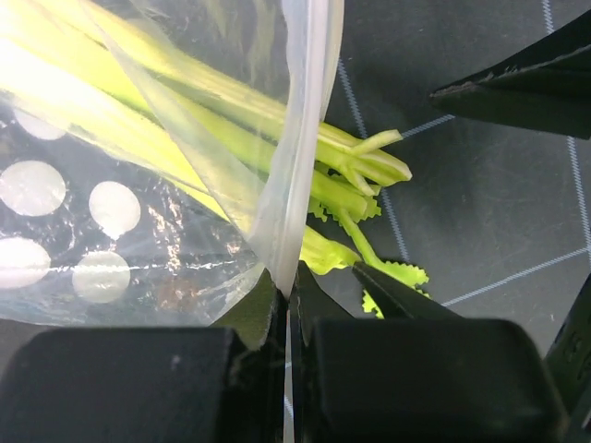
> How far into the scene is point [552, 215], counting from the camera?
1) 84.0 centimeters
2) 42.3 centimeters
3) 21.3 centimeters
3
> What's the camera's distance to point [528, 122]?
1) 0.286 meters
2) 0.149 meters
2
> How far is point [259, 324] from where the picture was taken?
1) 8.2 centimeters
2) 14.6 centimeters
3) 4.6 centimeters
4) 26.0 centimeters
1
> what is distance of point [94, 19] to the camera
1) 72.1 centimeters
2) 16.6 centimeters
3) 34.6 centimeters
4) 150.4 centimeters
2
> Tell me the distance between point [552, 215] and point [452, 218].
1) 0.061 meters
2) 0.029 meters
1
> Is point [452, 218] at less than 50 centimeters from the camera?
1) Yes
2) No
1
